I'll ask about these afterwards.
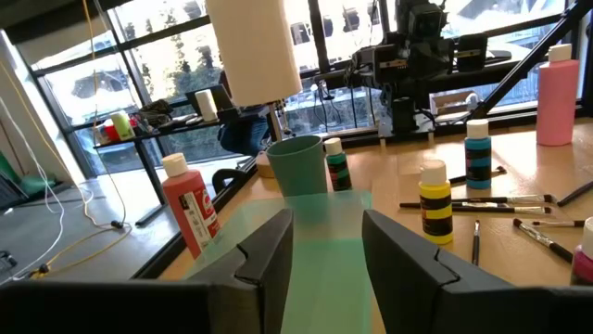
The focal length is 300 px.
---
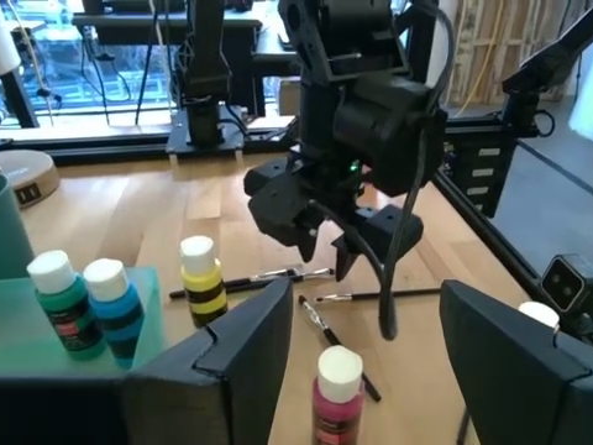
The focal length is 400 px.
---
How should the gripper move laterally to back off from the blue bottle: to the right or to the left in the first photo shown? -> Left
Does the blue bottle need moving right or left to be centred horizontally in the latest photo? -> Right
